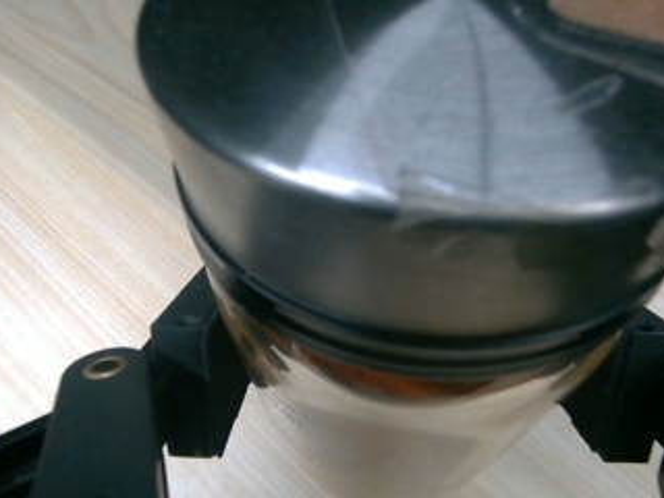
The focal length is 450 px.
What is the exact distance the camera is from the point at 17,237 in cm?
21.0

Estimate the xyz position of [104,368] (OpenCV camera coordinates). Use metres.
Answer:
(-0.034, 0.018, 0.069)

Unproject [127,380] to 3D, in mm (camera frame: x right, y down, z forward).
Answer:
(-29, 19, 65)

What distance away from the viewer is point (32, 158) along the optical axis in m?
0.224

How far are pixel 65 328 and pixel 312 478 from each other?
0.404 ft

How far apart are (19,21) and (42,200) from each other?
11.6 centimetres

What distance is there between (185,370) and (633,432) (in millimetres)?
74

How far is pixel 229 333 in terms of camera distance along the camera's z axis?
0.082 m

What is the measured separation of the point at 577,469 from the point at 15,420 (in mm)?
236

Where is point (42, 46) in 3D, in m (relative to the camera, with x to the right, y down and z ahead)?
(-0.156, -0.109, 0.249)

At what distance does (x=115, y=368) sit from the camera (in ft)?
0.225

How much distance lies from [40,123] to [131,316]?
0.115 metres

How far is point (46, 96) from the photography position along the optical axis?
0.778 feet

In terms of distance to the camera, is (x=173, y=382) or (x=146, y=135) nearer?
(x=173, y=382)

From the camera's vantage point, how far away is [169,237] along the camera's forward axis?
8.28 inches

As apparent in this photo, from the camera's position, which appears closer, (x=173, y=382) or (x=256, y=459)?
(x=173, y=382)

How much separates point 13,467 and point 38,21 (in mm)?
273

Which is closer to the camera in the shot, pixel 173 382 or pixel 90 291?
pixel 173 382

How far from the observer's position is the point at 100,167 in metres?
0.223

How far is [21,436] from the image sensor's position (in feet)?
0.211

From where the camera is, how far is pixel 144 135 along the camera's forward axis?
0.229 metres
